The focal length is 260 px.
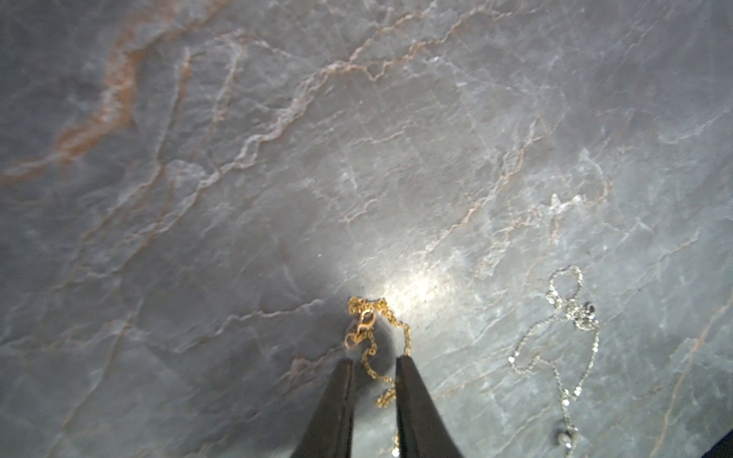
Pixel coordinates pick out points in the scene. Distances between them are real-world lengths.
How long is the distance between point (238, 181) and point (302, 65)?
4.1 cm

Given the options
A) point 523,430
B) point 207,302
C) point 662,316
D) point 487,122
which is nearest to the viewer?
point 207,302

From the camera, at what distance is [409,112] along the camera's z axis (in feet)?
0.311

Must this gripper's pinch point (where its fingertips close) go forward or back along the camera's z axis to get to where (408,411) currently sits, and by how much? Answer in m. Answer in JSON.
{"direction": "back", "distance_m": 0.022}

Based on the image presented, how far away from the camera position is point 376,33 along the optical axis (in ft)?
0.291

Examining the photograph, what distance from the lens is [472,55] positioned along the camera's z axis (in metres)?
0.099

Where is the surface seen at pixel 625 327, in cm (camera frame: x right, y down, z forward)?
(14.0, 5.2, 14.0)

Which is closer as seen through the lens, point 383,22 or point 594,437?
point 383,22

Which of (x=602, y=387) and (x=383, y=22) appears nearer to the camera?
(x=383, y=22)

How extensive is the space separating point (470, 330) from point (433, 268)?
33 millimetres

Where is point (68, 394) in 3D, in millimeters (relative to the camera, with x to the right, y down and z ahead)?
(-89, 46, 76)

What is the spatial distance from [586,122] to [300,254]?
0.137 meters

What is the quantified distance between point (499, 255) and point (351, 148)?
0.251 feet

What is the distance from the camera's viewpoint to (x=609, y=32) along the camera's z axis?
11.6cm

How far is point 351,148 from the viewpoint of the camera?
9.0cm

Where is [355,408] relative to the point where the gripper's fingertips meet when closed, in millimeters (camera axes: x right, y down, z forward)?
(-6, 17, 6)

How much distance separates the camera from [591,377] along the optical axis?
0.137m

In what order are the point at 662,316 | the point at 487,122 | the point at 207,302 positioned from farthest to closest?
the point at 662,316 > the point at 487,122 > the point at 207,302

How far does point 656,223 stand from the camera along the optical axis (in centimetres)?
13.8

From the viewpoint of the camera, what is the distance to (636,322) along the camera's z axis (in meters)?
0.142

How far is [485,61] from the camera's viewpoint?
0.331ft

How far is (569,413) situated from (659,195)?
11.8 cm

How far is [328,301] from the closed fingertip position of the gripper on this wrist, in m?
0.029

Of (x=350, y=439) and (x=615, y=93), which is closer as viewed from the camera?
(x=350, y=439)

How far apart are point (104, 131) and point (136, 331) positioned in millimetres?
55

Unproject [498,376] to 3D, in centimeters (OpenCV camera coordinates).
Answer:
(6.0, 6.5, 11.9)

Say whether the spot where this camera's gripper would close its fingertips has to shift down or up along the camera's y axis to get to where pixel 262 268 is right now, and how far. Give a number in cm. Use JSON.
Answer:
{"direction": "up", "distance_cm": 3.7}
